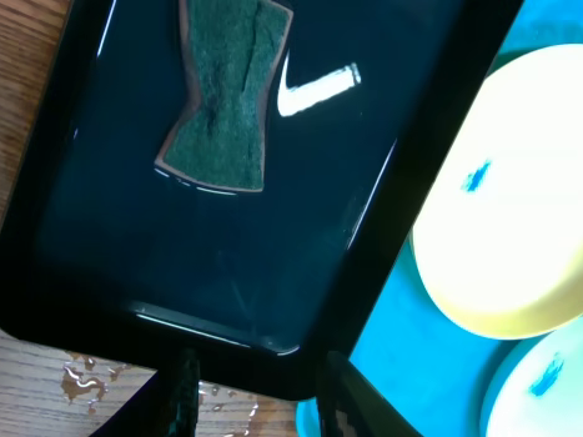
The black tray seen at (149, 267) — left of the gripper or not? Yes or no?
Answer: yes
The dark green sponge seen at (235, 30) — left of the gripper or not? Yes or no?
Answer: yes
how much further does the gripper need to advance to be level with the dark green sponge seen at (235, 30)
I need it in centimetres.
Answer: 13.2 cm
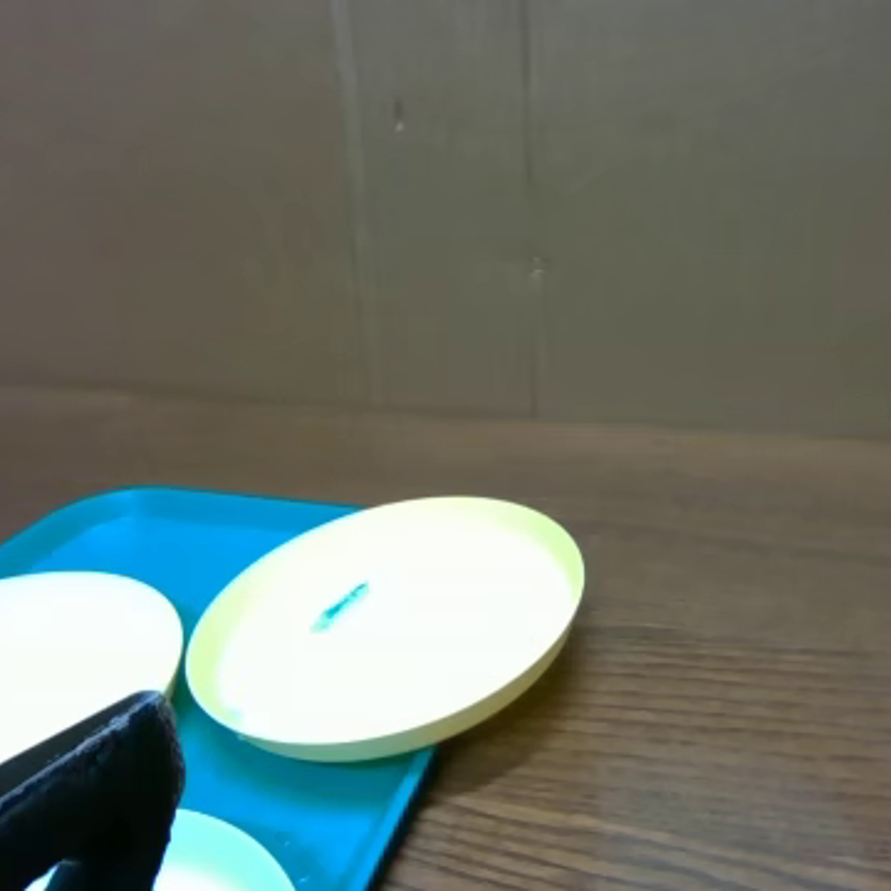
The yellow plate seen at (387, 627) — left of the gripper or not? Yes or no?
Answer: yes
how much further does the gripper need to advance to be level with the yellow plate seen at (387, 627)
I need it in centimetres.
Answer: 25.2 cm
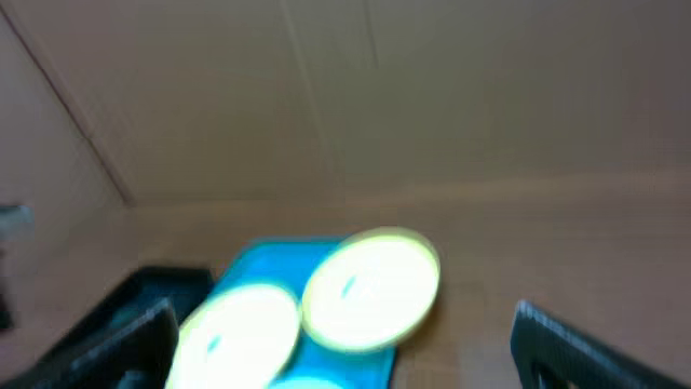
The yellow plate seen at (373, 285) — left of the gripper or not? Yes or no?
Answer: no
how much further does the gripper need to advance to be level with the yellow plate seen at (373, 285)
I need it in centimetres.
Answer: 31.3 cm
